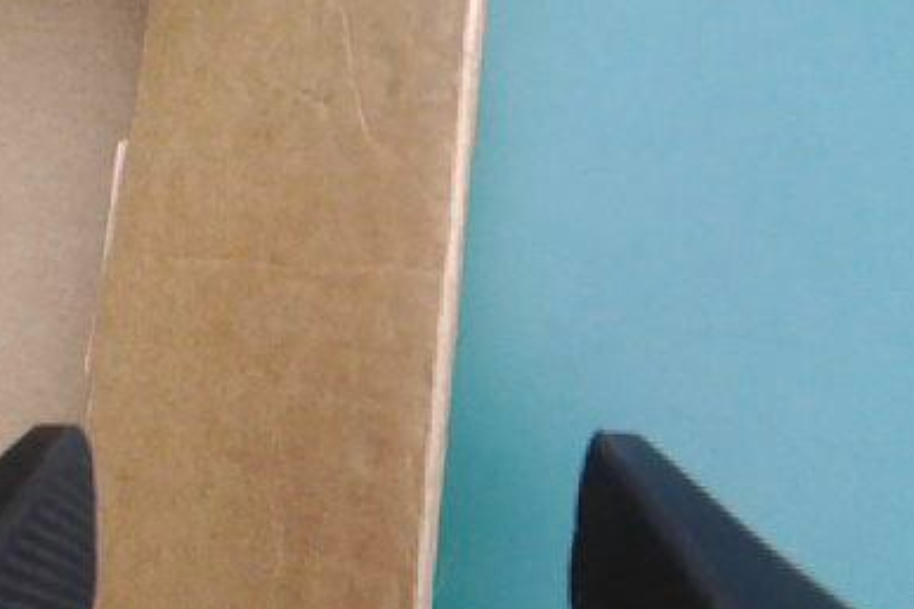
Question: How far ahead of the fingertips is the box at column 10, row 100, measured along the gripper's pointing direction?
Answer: 22.0 centimetres

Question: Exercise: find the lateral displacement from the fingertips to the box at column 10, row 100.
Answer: left by 9.1 centimetres

